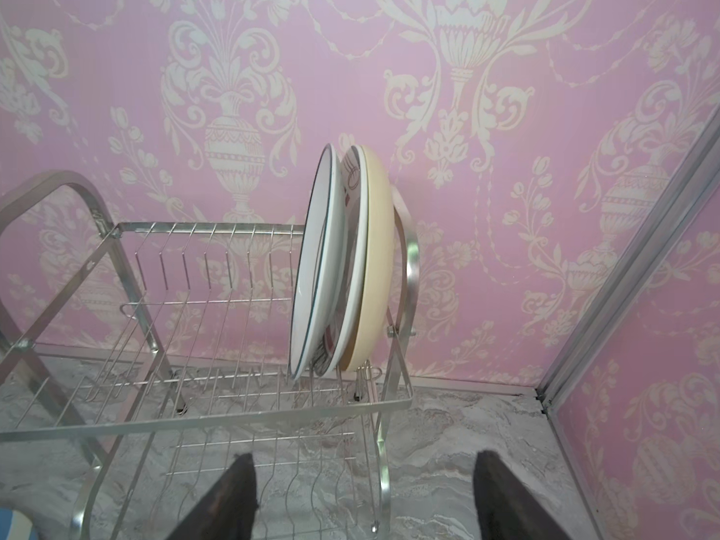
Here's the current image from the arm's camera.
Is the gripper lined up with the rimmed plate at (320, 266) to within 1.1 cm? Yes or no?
No.
